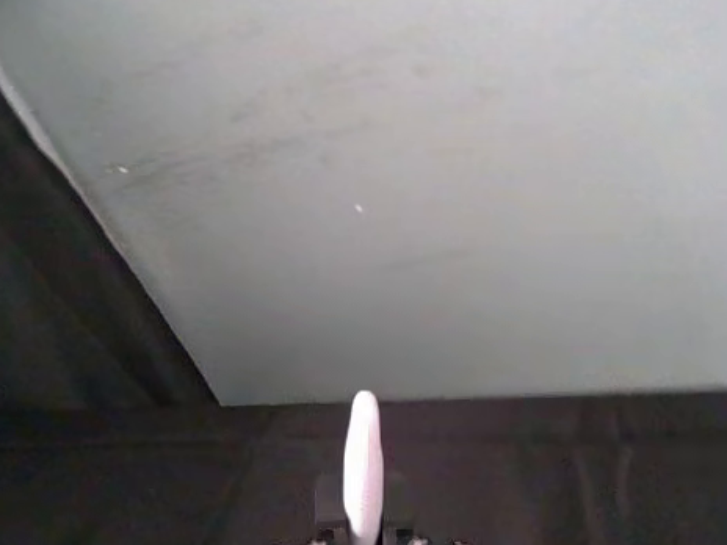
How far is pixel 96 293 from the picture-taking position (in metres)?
0.923

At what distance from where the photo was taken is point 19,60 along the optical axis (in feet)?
2.617

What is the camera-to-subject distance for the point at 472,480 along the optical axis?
0.411 m

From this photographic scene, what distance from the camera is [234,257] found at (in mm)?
890

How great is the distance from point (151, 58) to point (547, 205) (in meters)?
0.503

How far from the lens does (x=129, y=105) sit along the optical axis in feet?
2.588

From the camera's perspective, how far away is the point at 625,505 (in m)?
0.361

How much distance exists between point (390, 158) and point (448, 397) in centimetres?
38.4

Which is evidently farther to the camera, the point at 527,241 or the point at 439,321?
the point at 439,321

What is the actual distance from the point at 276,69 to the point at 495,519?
20.74 inches

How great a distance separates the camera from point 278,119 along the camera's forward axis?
0.736 m

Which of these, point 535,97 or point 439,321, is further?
point 439,321

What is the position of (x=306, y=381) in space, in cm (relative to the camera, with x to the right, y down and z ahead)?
(-9.3, 17.7, 100.0)

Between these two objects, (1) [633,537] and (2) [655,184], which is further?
(2) [655,184]

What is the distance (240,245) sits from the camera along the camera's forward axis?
0.871m

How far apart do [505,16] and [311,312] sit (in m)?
0.482

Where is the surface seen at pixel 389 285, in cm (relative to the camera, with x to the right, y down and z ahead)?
(3.4, 1.8, 83.1)
